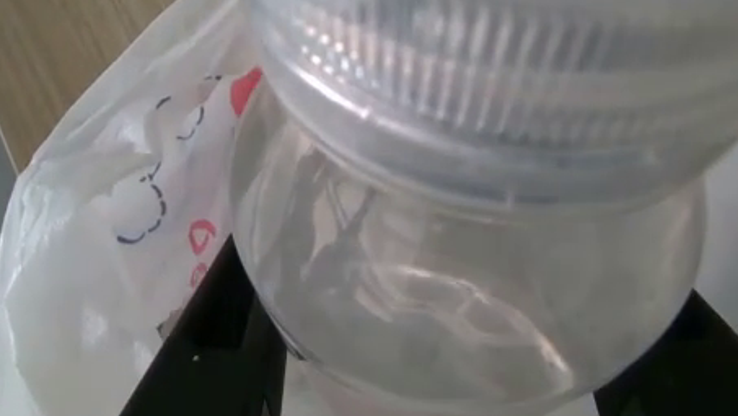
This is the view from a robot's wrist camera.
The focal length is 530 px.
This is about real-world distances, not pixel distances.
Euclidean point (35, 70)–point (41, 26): 2.7 cm
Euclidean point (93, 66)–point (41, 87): 2.5 cm
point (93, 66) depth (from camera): 25.8 cm
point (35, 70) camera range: 25.4 cm
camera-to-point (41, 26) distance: 26.4 cm
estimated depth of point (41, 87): 25.1 cm
